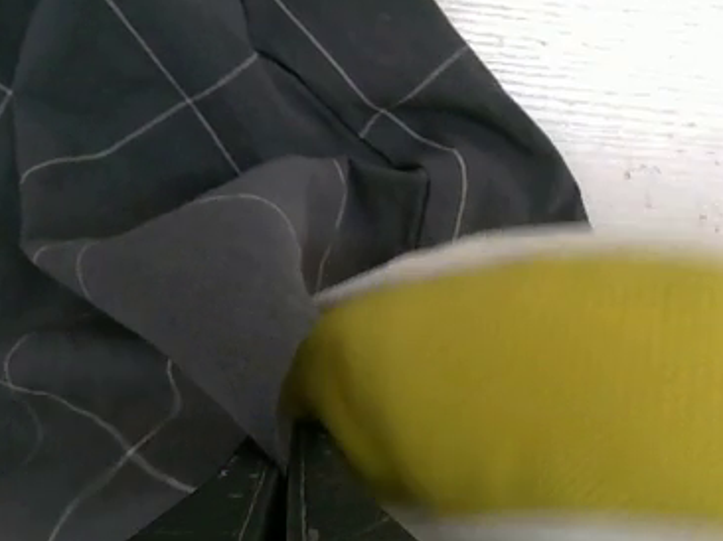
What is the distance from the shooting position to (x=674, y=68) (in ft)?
0.97

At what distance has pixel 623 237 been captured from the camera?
306 mm

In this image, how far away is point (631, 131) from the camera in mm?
300

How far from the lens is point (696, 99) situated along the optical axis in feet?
0.98

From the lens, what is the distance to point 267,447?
12.9 centimetres

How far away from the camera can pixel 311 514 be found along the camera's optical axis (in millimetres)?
92

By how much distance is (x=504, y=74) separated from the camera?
29.4 cm

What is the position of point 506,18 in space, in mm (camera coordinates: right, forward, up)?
(52, 291, 90)

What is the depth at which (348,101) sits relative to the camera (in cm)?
25.0

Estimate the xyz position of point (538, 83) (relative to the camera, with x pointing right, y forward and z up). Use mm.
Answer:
(64, 295, 68)

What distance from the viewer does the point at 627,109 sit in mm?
299
